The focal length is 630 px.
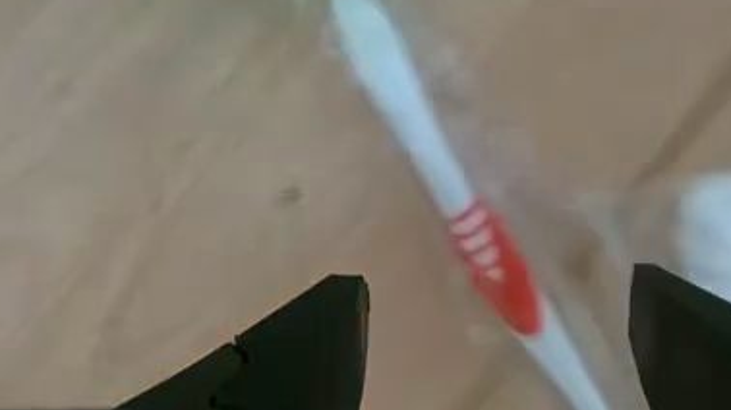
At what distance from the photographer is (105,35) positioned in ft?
0.519

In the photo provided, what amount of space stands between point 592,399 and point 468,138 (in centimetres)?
6.8

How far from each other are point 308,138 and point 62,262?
0.218 ft

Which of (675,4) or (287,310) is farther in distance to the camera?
(675,4)

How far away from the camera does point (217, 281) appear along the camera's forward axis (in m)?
0.157

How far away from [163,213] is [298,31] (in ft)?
0.179

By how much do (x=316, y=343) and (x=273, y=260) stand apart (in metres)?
0.079

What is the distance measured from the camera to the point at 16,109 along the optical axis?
0.527 ft

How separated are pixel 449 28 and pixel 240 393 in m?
0.109

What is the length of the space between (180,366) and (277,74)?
74 mm

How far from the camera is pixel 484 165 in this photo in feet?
0.492

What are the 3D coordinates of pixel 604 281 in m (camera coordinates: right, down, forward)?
(0.058, 0.019, 0.148)

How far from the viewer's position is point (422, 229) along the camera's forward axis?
152 mm

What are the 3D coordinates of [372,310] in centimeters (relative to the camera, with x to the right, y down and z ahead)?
(0.2, 2.5, 15.3)

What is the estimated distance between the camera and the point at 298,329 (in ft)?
0.267

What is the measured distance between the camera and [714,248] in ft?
0.442

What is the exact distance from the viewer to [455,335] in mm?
152

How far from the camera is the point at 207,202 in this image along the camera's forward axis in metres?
0.156

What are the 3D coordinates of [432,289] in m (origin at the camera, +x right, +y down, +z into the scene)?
(0.016, 0.020, 0.152)

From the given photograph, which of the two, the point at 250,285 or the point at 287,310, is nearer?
the point at 287,310
